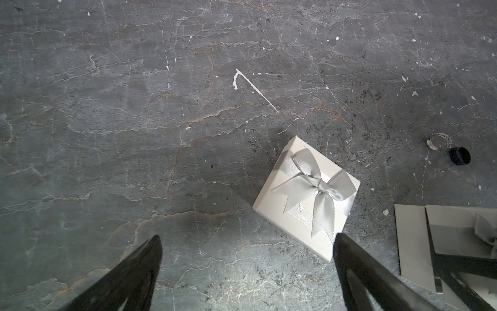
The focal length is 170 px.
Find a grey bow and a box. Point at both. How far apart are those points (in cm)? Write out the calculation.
Grey bow: at (297, 164), depth ≈ 15.5 cm
Box: at (294, 220), depth ≈ 14.7 cm
Difference across the image ≈ 4.4 cm
Depth difference = 15.5 - 14.7 = 0.8 cm
Distance = √(difference across the image² + depth difference²) = √(4.4² + 0.8²) = 4.5 cm
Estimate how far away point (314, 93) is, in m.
0.218
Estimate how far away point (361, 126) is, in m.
0.220
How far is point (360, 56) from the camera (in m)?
0.246
